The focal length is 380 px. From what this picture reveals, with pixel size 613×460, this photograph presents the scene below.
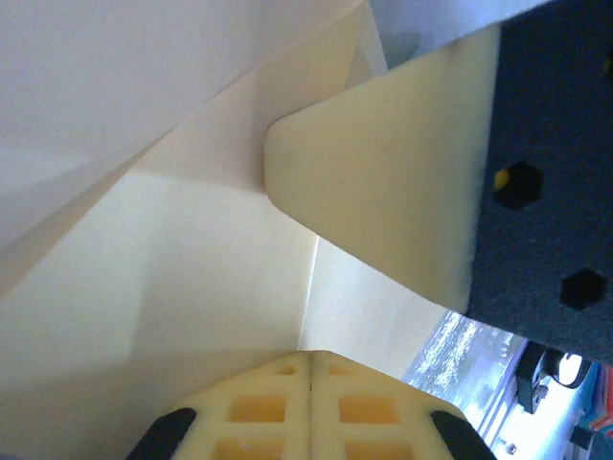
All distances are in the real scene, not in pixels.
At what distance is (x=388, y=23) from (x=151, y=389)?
0.299 feet

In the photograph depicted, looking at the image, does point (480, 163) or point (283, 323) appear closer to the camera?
point (480, 163)

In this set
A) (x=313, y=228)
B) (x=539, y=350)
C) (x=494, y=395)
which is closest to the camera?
(x=313, y=228)

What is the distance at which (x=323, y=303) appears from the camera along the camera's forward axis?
3.69 inches

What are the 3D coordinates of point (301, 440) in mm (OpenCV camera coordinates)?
(-1, 32, 57)

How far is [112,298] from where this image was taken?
58 millimetres

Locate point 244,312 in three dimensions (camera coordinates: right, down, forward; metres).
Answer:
(-0.013, 0.017, 0.077)

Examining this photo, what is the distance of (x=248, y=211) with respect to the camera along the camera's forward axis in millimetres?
72

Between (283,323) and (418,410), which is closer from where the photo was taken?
(418,410)

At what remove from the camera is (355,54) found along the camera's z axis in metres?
0.08

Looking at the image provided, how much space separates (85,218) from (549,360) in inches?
12.81

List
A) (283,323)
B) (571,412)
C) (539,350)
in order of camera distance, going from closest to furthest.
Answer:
(283,323) < (539,350) < (571,412)

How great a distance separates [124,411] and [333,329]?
2.07 inches

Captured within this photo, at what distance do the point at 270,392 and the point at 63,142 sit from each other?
2.12 inches

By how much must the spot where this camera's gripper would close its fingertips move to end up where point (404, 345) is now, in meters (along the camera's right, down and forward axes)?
(0.033, 0.010, 0.035)

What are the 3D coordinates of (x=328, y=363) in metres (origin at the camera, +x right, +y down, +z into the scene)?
(0.005, 0.029, 0.082)

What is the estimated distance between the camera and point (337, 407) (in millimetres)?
66

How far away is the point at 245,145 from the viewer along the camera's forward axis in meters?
0.07

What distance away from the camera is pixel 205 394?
0.07 meters

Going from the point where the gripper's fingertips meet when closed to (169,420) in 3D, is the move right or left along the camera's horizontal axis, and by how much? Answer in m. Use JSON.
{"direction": "left", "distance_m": 0.024}

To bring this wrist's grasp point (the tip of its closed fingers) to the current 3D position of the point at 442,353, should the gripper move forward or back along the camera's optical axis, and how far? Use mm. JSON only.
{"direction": "forward", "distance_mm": 61}

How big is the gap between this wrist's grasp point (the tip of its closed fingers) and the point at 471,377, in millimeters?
135

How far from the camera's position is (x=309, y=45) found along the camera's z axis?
0.237 feet

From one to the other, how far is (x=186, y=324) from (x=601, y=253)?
0.06 m

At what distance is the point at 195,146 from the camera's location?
0.06 metres

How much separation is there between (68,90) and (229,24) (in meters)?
0.03

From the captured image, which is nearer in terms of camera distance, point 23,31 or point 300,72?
point 23,31
